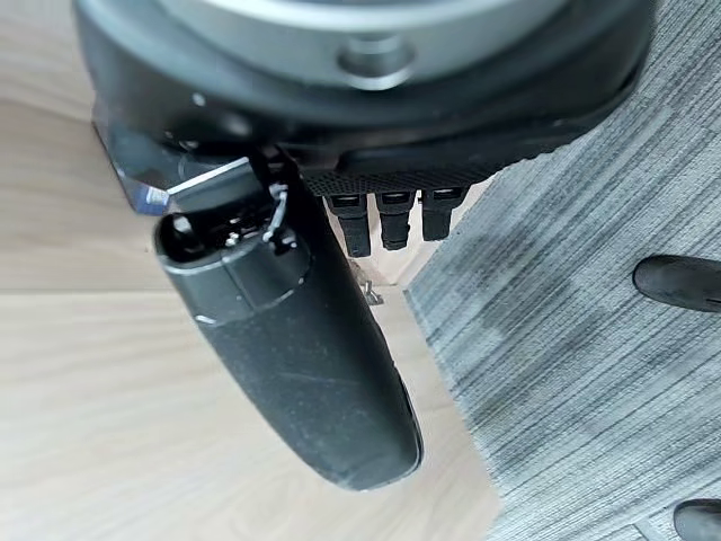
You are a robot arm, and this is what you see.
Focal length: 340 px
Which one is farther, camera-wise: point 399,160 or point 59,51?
point 59,51
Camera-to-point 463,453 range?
about 56.3 cm
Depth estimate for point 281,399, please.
about 7.0 cm
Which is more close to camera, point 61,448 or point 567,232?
point 61,448
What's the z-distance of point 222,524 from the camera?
about 28.3 cm
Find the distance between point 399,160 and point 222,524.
about 33.7 cm
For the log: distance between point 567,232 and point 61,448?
about 67.1 cm
